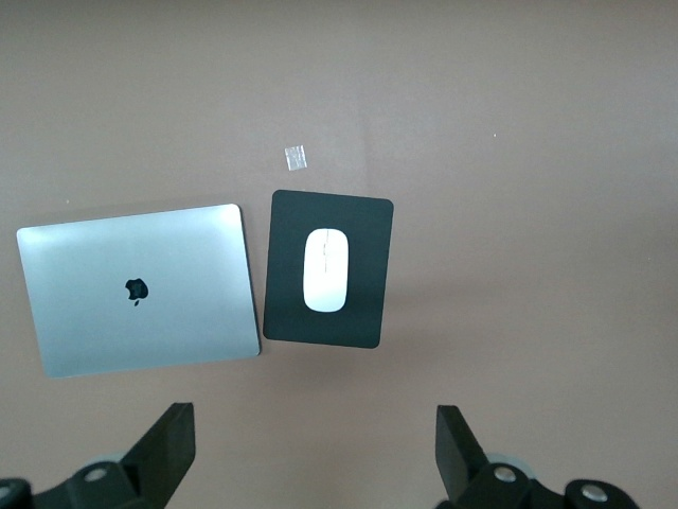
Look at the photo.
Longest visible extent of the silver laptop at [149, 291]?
I'd guess 30 cm.
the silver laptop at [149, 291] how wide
Around 21 cm across.
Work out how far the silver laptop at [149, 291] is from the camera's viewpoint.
Roughly 55 cm.
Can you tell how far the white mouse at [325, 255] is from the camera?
The white mouse at [325, 255] sits about 56 cm away.
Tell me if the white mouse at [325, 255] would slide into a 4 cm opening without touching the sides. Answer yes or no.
No.
